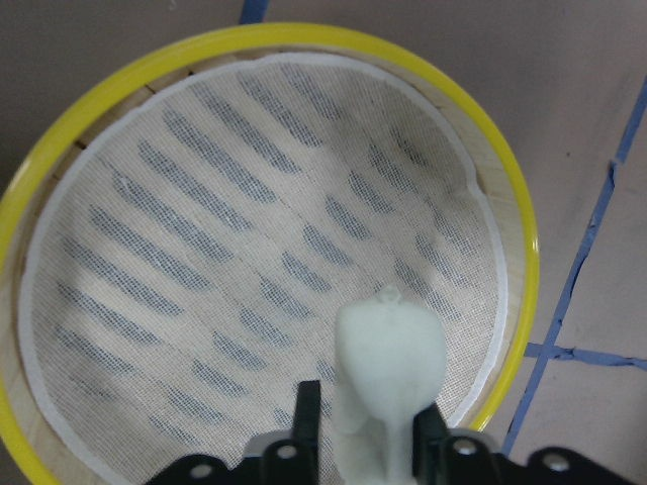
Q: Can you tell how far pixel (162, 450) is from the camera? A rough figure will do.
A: 0.21m
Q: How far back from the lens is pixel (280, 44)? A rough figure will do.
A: 0.17m
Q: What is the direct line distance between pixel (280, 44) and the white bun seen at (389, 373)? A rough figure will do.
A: 0.12m
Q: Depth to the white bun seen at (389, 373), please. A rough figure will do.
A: 0.15m
